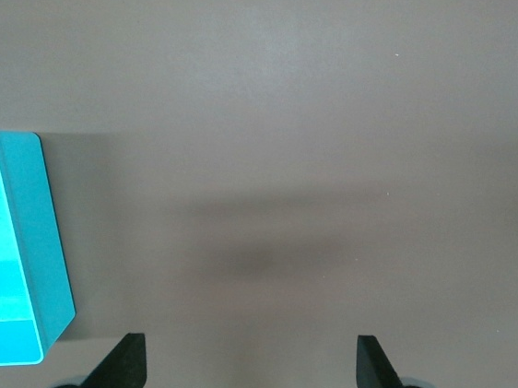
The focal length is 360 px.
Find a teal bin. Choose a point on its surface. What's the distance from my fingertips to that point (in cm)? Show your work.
Where the fingertips would meet: at (253, 340), depth ≈ 16.4 cm
Teal bin: at (21, 314), depth ≈ 57.6 cm
Forward = object depth − fingertip depth = 57.6 − 16.4 = 41.2 cm
Right of the fingertips ≈ -40.3 cm
Down from the fingertips ≈ 11.5 cm
Total distance = √(forward² + right² + down²) = √(41.2² + (-40.3)² + 11.5²) = 58.8 cm
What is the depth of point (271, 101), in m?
0.504
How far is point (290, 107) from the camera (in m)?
0.506
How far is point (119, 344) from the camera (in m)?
0.138
